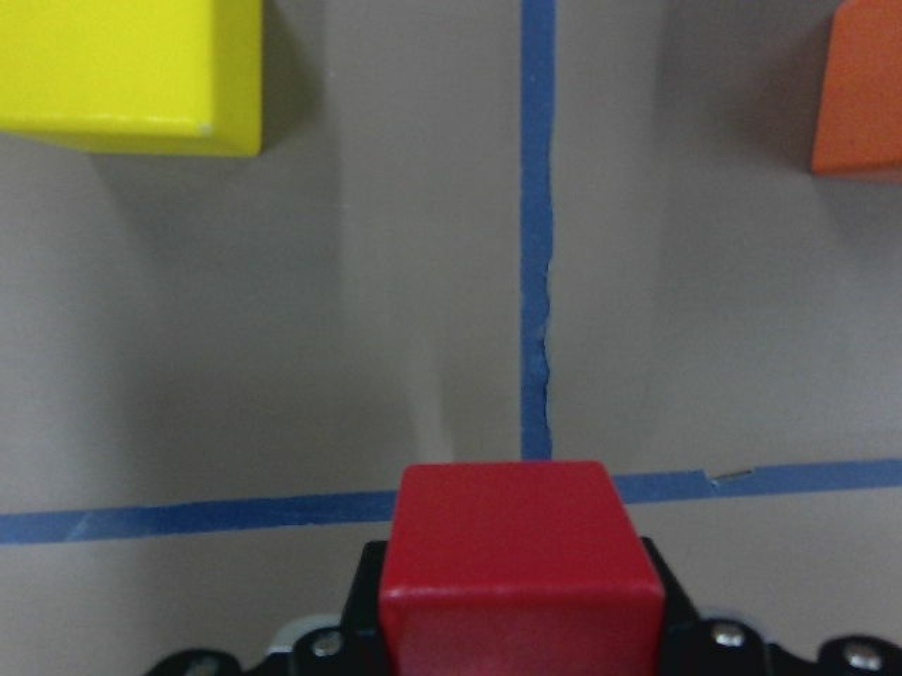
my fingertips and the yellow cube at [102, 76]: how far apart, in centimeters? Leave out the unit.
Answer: 14.1
